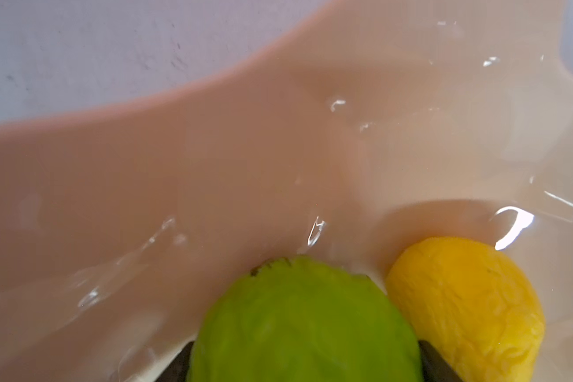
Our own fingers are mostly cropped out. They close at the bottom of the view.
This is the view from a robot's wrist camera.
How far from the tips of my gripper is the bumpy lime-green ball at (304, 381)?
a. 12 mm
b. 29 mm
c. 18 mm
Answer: b
